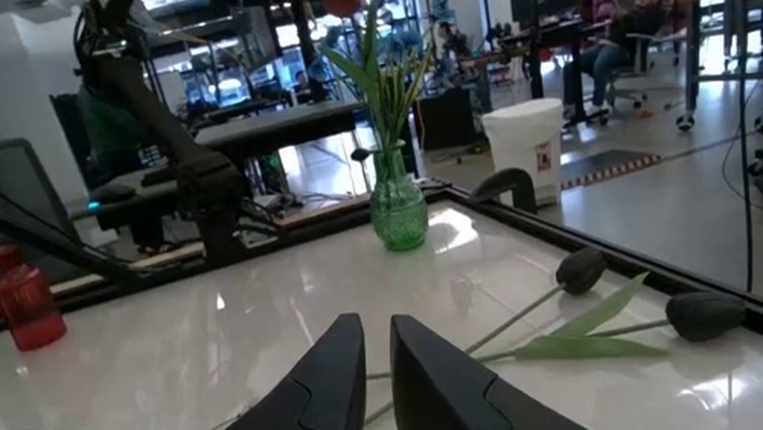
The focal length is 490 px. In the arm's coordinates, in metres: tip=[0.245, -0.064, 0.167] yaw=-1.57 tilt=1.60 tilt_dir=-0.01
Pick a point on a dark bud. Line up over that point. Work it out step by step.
Dark bud: pixel (704, 314)
Where the gripper would land: below the image
Error right in the image: about 0.223 m
Error up in the image: about 0.213 m
Image right, in the arm's axes = (cos(yaw), sin(yaw)) = (cos(-1.57), sin(-1.57)) = (0.001, -1.000)
Image up, in the arm's axes = (-sin(yaw), cos(yaw)) = (1.000, 0.001)
Move = error right * image right + error up * image up = 0.223 * (0.001, -1.000) + 0.213 * (1.000, 0.001) = (0.213, -0.223) m
Goal = tip + move = (0.245, -0.064) + (0.213, -0.223) = (0.458, -0.287) m
Length of the move = sqrt(0.213^2 + (-0.223)^2) = 0.308 m
Lined up to begin with (within 0.02 m)? 0.308 >= 0.02, so no
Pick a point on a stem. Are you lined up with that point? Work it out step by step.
Stem: pixel (556, 290)
Where the gripper would land: below the image
Error right in the image: about 0.162 m
Error up in the image: about 0.322 m
Image right, in the arm's axes = (cos(yaw), sin(yaw)) = (cos(-1.57), sin(-1.57)) = (0.001, -1.000)
Image up, in the arm's axes = (-sin(yaw), cos(yaw)) = (1.000, 0.001)
Move = error right * image right + error up * image up = 0.162 * (0.001, -1.000) + 0.322 * (1.000, 0.001) = (0.322, -0.162) m
Goal = tip + move = (0.245, -0.064) + (0.322, -0.162) = (0.567, -0.226) m
Length of the move = sqrt(0.322^2 + (-0.162)^2) = 0.360 m
Lined up (within 0.02 m)? 0.360 >= 0.02, so no
